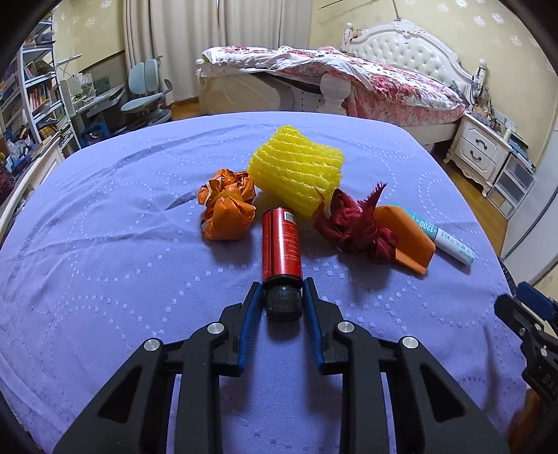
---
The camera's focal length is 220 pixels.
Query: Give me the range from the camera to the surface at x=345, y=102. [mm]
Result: The depth is 544 mm.
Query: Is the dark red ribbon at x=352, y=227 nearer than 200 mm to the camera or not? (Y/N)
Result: Y.
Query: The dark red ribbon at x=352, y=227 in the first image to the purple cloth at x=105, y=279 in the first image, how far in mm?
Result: roughly 185 mm
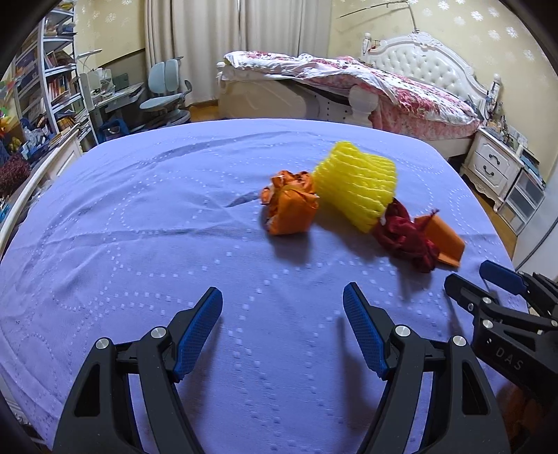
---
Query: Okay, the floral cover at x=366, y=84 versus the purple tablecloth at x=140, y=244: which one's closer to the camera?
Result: The purple tablecloth is nearer.
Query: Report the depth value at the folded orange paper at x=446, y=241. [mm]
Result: Approximately 139 mm.
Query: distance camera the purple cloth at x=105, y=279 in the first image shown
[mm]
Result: 123 mm or so.
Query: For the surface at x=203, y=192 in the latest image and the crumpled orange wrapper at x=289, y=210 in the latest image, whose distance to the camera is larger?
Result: Probably the surface at x=203, y=192 in the latest image.
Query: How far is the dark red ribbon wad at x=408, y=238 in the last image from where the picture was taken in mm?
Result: That's 137 mm.
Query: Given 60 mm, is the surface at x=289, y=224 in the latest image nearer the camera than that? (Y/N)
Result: N.
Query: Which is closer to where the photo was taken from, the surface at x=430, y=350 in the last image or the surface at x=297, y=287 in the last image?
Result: Looks like the surface at x=430, y=350 in the last image.
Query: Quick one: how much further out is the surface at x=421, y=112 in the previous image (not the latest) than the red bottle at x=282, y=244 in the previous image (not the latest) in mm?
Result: Roughly 682 mm farther from the camera.
